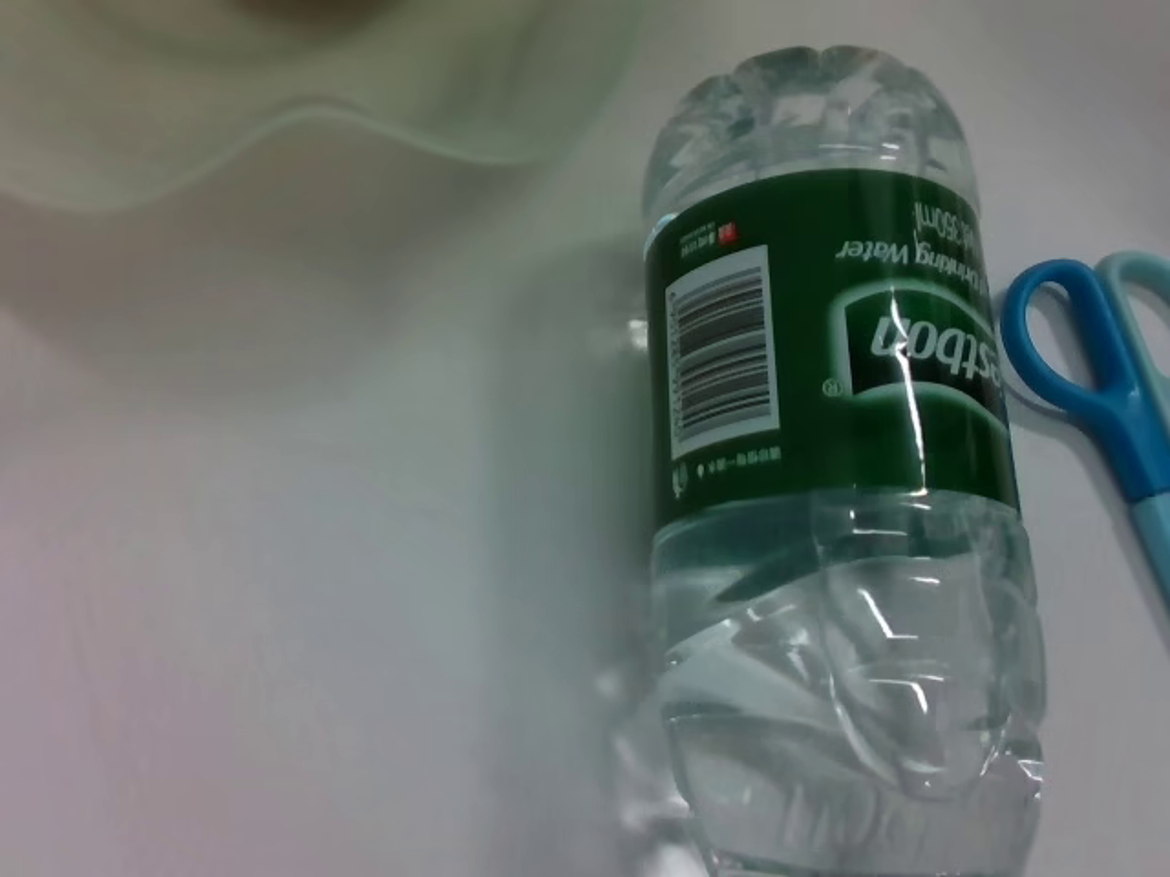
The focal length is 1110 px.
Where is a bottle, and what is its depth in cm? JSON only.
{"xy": [850, 684], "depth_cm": 14.7}
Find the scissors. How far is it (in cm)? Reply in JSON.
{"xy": [1123, 412], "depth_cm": 23.4}
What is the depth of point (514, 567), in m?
0.210
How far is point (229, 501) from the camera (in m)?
0.206
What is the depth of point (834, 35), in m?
0.266
